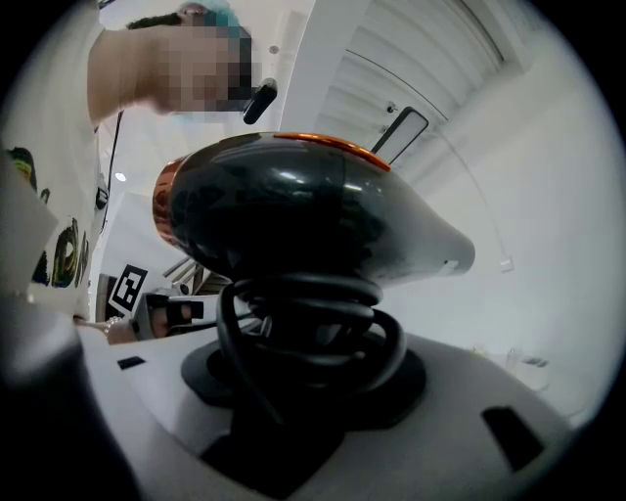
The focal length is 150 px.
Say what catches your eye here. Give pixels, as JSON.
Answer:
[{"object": "cord", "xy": [302, 329]}]

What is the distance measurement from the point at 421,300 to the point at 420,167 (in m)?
1.25

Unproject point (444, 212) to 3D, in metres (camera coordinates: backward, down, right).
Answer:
(-0.958, -0.291, 1.080)

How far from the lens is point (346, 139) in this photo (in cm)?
116.0

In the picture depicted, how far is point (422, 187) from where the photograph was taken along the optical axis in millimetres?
1159

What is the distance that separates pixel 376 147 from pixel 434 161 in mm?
660

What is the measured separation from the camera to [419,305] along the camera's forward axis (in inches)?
41.71

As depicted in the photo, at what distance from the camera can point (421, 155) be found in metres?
1.14

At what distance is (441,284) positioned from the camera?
0.91 m

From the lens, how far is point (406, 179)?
133.0cm

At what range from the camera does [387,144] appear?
0.84 m

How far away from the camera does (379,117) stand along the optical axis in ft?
3.05

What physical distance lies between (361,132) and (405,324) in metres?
1.78

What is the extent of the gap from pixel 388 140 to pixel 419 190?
2.144 ft

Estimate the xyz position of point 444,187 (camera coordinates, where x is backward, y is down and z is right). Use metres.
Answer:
(-0.945, -0.511, 1.106)
